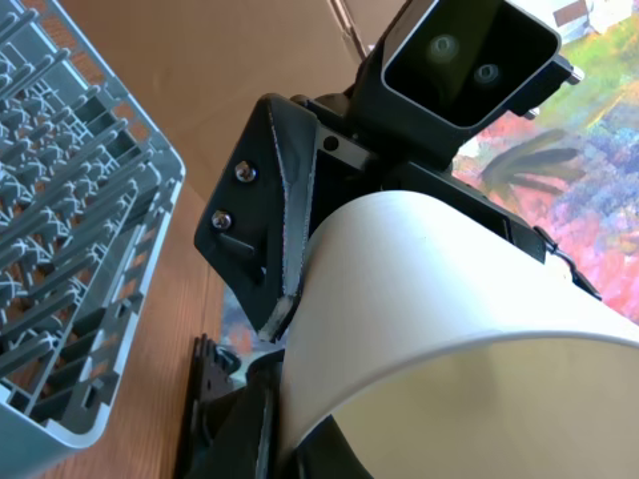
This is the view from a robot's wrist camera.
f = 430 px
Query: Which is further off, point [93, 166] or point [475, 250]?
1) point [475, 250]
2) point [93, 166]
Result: 2
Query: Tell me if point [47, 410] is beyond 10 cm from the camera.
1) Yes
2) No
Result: 1
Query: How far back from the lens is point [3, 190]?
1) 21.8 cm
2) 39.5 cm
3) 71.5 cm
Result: 2
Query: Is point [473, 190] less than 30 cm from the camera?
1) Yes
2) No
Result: 1
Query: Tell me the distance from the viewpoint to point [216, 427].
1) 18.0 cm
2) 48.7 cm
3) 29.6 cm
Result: 2
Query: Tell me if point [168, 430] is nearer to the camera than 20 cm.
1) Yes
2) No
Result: 2
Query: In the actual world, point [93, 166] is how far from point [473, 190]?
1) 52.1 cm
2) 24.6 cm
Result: 1
